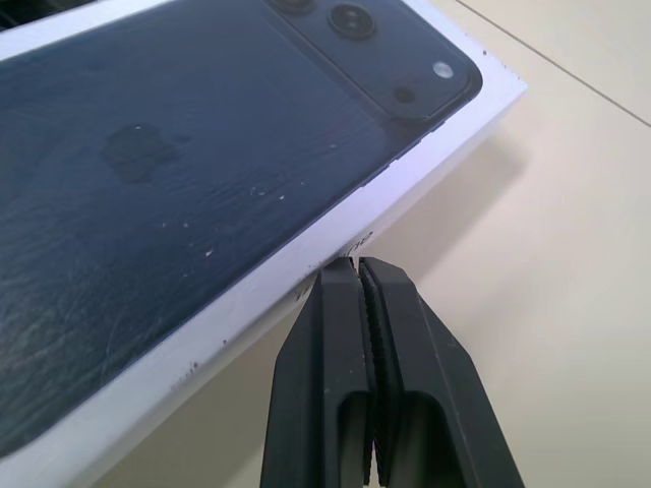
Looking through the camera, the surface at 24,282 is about 7.6 cm away.
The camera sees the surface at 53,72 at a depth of 9.7 cm.
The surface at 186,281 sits 8.2 cm from the camera.
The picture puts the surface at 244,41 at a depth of 11.1 cm.
